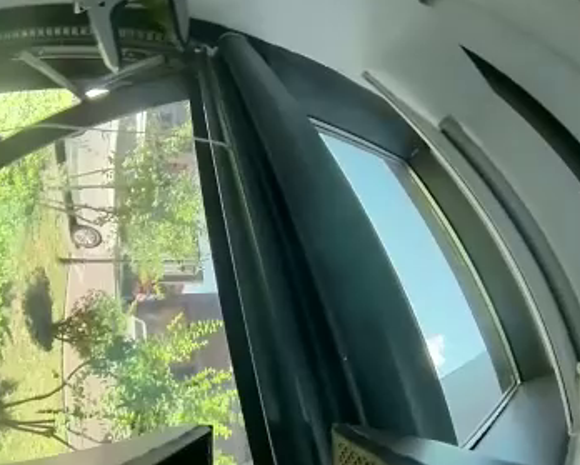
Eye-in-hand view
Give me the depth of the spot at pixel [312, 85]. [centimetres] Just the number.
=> 58.0
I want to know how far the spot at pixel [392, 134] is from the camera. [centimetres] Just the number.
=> 75.4
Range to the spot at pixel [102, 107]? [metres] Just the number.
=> 0.412
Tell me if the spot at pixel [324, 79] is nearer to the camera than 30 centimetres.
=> No.
